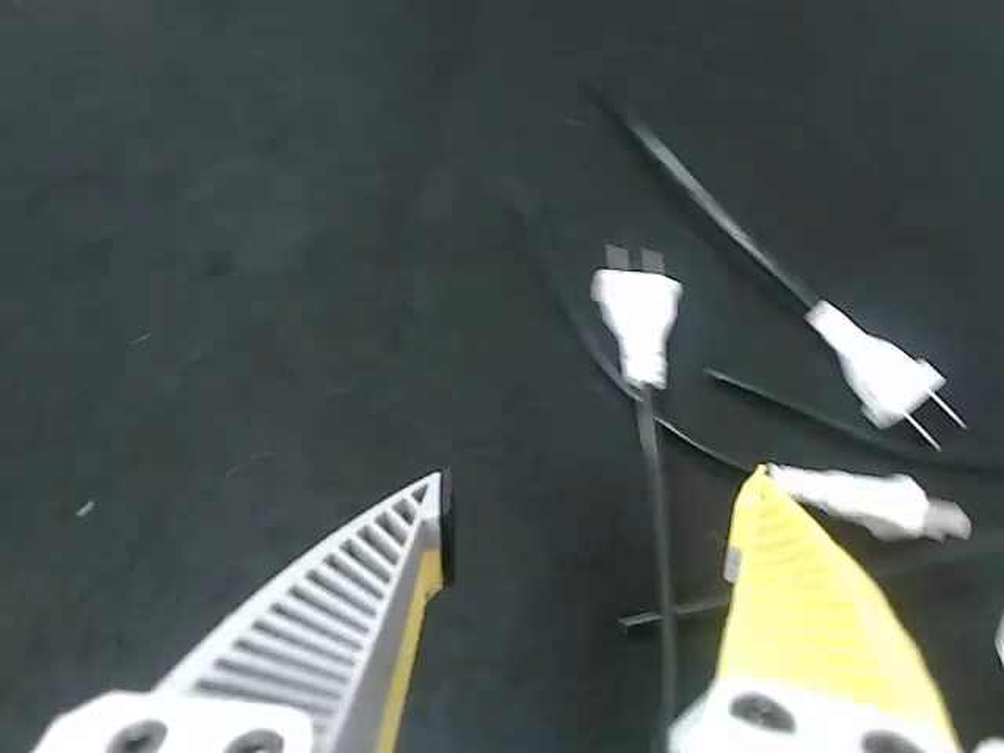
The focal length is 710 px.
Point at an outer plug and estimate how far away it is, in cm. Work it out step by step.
Position in the image: (634, 314)
Endpoints: (601, 311), (674, 324)
Size in the image = √((674 − 601)² + (324 − 311)²) = 74 px
Physical size ≈ 2.4 cm
Depth = focal length × physical size / size in the image = 710 × 2.4 / 74 = 23.0 cm
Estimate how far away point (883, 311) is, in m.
0.255
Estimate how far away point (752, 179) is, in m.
0.272
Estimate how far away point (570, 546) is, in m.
0.212
